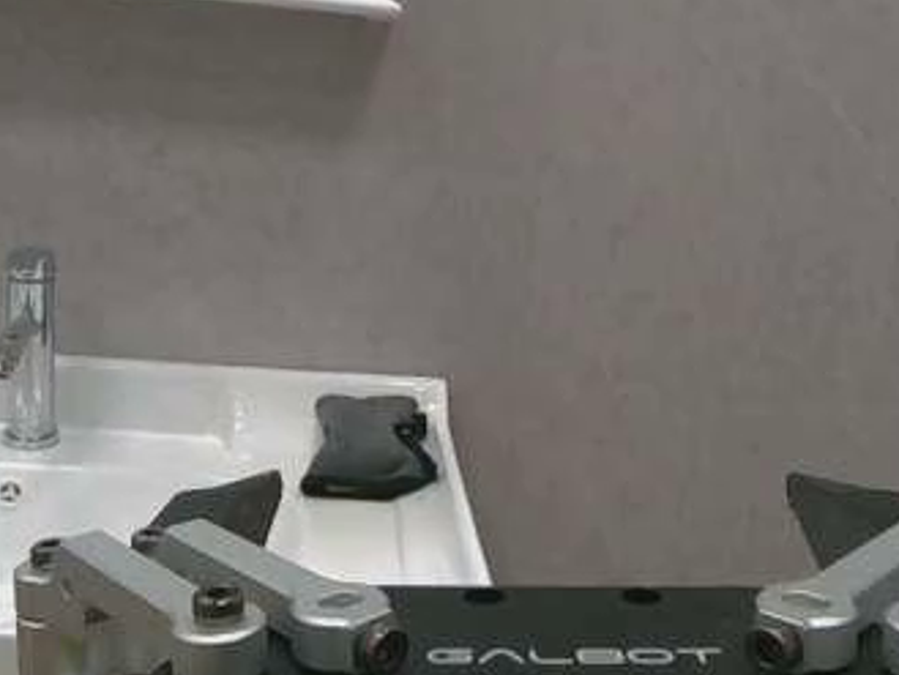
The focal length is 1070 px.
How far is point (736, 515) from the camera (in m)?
1.217
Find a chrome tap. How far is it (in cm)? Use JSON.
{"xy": [20, 356], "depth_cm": 93.8}
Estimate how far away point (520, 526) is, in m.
1.190
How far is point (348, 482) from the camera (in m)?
0.955
